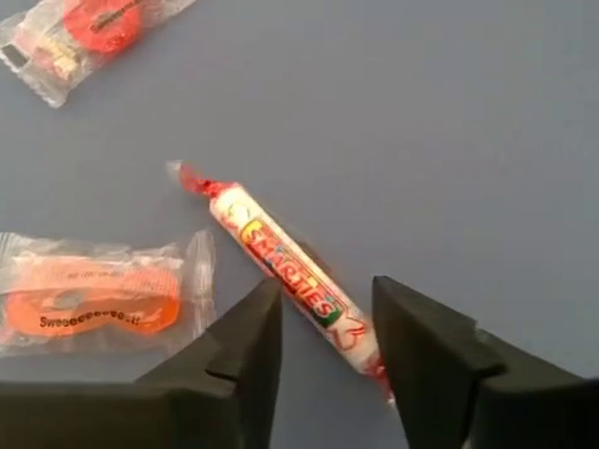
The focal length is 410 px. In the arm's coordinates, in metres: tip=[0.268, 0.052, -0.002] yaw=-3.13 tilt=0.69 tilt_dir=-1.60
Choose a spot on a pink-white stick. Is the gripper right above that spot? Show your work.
Pink-white stick: at (290, 281)
Spot straight below the gripper: (323, 300)
Offset right in the picture: about -0.009 m
Offset up in the picture: about 0.005 m
Picture right, in the arm's axes = (cos(yaw), sin(yaw)) = (cos(-3.13), sin(-3.13)) = (-1.000, -0.012)
Picture up, in the arm's axes = (-sin(yaw), cos(yaw)) = (0.012, -1.000)
Move = offset right * picture right + offset up * picture up = -0.009 * (-1.000, -0.012) + 0.005 * (0.012, -1.000) = (0.009, -0.005) m
Goal = tip + move = (0.268, 0.052) + (0.009, -0.005) = (0.277, 0.047) m
Length of the move = sqrt(0.009^2 + (-0.005)^2) = 0.010 m
Lined up (within 0.02 m)? 0.010 < 0.02, so yes
